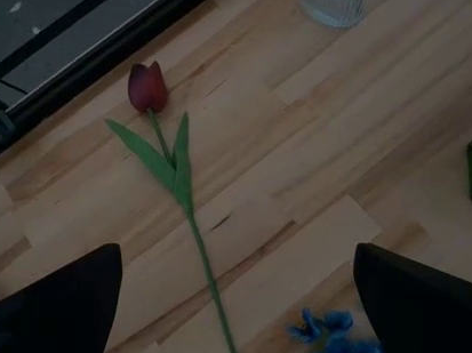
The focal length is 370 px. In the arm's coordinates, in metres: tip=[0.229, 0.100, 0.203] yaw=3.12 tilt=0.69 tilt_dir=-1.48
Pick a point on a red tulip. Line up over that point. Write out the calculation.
Red tulip: pixel (146, 88)
Spot straight below the gripper: (243, 303)
Offset right in the image ≈ -0.082 m
Offset up in the image ≈ 0.192 m
Image right, in the arm's axes = (cos(yaw), sin(yaw)) = (cos(3.12), sin(3.12)) = (-1.000, 0.022)
Image up, in the arm's axes = (-sin(yaw), cos(yaw)) = (-0.022, -1.000)
Move = offset right * image right + offset up * image up = -0.082 * (-1.000, 0.022) + 0.192 * (-0.022, -1.000) = (0.078, -0.194) m
Goal = tip + move = (0.229, 0.100) + (0.078, -0.194) = (0.307, -0.094) m
Distance to move = sqrt(0.078^2 + (-0.194)^2) = 0.209 m
Lined up before moving (within 0.02 m)? 0.209 >= 0.02, so no
